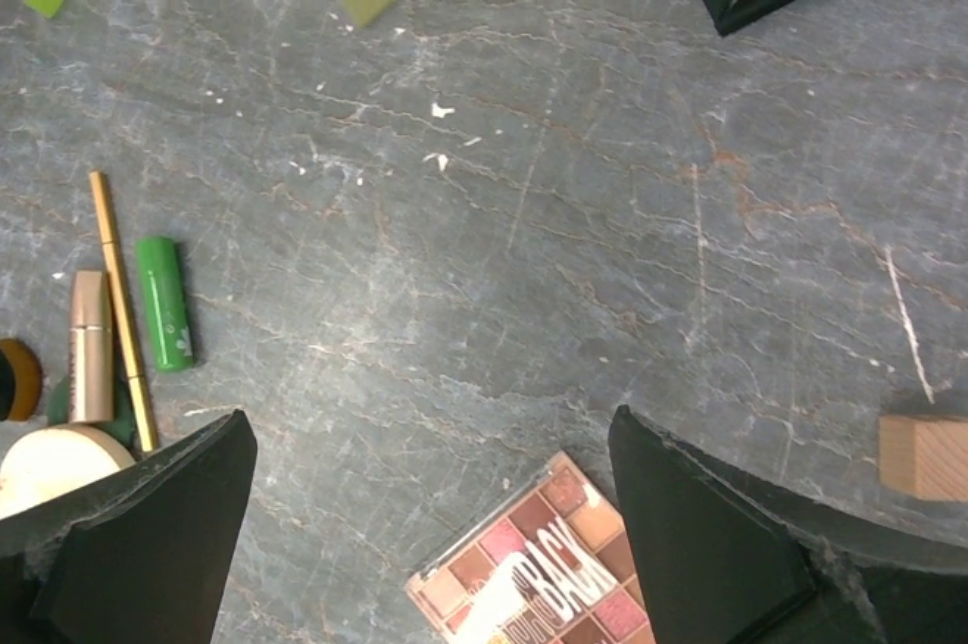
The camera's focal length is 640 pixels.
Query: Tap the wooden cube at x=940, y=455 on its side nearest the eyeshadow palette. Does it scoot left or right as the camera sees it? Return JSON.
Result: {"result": "right"}
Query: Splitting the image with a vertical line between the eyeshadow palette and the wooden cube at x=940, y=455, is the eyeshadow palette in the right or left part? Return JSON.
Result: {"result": "left"}
